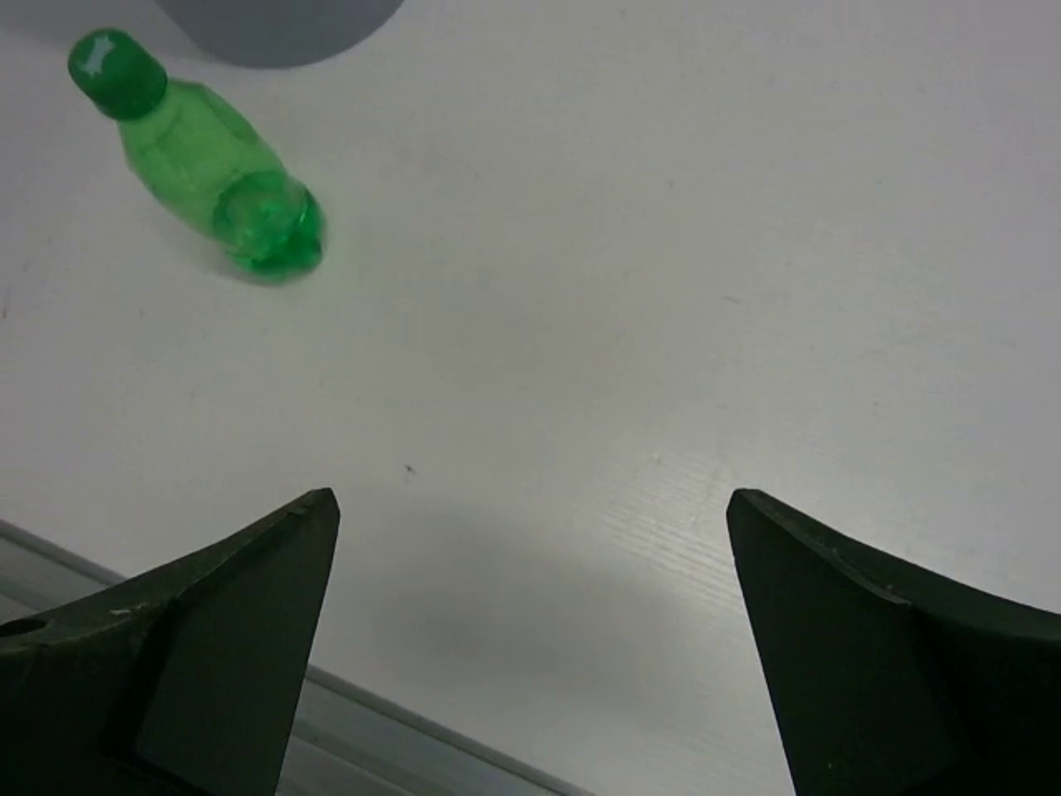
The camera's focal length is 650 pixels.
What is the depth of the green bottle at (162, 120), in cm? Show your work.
True size ≈ 15.7 cm
Edge pixels: (81, 39), (311, 269)
Size in pixels = sqrt((311 - 81)^2 + (269 - 39)^2) = 325 px
Depth = focal length * true size / size in pixels = 650 * 15.7 / 325 = 31.4 cm
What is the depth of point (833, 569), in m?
0.10
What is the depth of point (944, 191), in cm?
37.4
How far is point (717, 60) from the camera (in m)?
0.41
